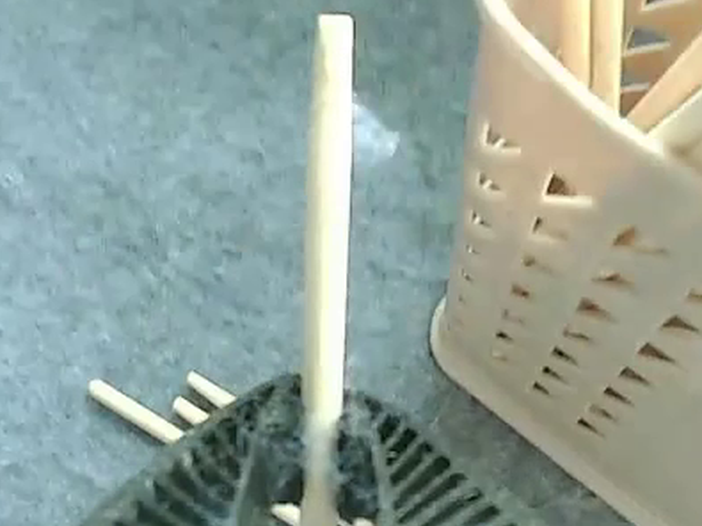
the beige basket @ 637,342 depth ... 6 inches.
camera-to-pixel 354,466 distance ... 5 inches.
the beige basket @ 637,342 to pixel 646,199 straight line ... 2 inches.
how much farther pixel 462,68 is than pixel 646,199 ... 8 inches.
more distant of pixel 514,41 / pixel 510,306 ... Pixel 510,306.
pixel 111,219 z distance from camera ... 11 inches.
pixel 398,50 distance to camera ... 13 inches.
